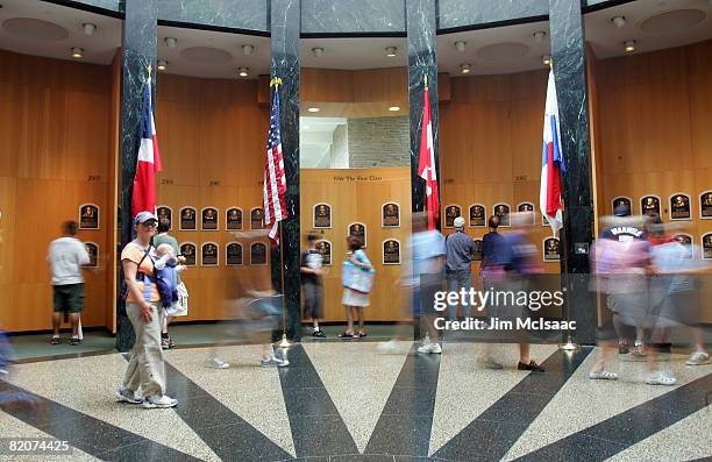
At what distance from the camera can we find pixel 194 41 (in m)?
10.7

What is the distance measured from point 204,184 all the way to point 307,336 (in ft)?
14.9

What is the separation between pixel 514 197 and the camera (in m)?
12.7

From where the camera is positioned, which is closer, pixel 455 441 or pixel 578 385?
pixel 455 441

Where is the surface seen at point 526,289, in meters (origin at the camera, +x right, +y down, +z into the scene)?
(2.05, 0.70, 6.82)

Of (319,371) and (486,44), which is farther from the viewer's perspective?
(486,44)

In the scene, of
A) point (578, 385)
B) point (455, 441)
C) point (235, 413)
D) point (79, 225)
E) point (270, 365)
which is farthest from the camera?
point (79, 225)

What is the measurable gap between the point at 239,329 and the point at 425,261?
8.86 feet

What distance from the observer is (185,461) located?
3.83 metres

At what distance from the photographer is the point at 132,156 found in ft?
29.8

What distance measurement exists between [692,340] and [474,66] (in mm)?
7339

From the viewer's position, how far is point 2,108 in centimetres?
1096

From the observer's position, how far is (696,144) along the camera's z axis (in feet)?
37.8

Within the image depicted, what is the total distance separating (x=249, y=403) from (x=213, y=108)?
8.88 m

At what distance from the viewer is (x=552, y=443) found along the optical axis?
418cm

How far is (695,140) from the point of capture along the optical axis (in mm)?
11547

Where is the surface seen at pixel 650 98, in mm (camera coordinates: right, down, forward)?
(6227, -2800, 11961)

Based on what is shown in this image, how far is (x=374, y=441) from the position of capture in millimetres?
4277

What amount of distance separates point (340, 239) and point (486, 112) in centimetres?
448

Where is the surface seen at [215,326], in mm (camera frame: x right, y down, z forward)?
(-2981, 2029, 12047)

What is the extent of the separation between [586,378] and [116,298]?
24.4 feet

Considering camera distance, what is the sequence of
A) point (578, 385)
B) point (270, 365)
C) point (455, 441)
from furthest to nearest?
point (270, 365), point (578, 385), point (455, 441)

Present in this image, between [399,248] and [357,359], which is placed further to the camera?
[399,248]
